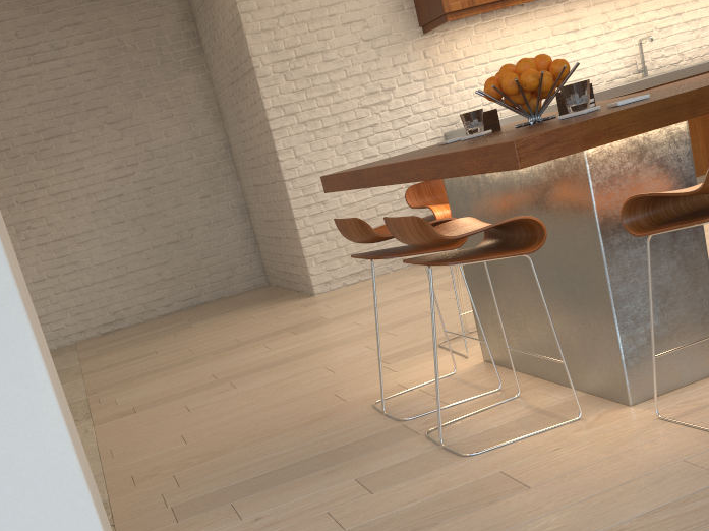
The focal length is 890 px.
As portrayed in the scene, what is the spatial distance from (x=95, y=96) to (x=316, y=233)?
244cm

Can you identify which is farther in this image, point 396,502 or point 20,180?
point 20,180

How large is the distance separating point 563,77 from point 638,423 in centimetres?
122

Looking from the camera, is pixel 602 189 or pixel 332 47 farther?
pixel 332 47

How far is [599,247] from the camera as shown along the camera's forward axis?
277 cm

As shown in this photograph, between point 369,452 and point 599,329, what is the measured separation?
865mm

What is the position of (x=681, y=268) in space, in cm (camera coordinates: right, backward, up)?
(103, -286, -1)

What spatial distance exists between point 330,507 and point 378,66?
4803 millimetres

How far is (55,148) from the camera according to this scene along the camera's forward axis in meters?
7.62

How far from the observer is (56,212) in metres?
7.63

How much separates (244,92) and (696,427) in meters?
5.17

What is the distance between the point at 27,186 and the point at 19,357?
588 cm

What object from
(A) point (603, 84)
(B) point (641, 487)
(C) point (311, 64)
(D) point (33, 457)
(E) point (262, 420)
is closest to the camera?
(D) point (33, 457)

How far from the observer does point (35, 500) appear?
6.88 ft

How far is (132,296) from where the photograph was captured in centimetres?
786

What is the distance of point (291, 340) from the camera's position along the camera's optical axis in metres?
5.33

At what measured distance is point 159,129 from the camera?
7890mm

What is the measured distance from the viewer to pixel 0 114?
7476mm

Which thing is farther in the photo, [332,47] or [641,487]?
[332,47]

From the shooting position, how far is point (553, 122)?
279 cm

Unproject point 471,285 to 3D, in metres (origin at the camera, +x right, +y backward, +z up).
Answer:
(0.48, -3.71, -0.09)

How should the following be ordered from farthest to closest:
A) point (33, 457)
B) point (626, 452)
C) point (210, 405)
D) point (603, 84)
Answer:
point (603, 84) > point (210, 405) > point (626, 452) > point (33, 457)

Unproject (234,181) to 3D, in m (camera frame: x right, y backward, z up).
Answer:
(-1.08, -8.12, 0.74)
